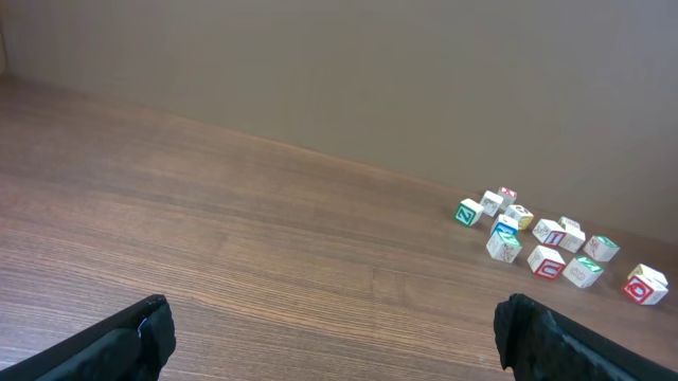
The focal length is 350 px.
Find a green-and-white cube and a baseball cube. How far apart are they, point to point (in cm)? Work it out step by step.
Green-and-white cube: at (583, 271), depth ~ 46.3 cm
Baseball cube: at (545, 259), depth ~ 45.6 cm
Difference in the image plane ~ 5.9 cm
Depth difference = 46.3 - 45.6 = 0.7 cm
Total distance = sqrt(difference in the image plane**2 + depth difference**2) = sqrt(5.9**2 + 0.7**2) = 5.9 cm
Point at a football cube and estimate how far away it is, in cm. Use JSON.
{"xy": [549, 233], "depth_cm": 54.2}
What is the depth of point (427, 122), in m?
0.598
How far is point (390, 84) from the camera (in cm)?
56.9
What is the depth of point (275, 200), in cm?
45.4
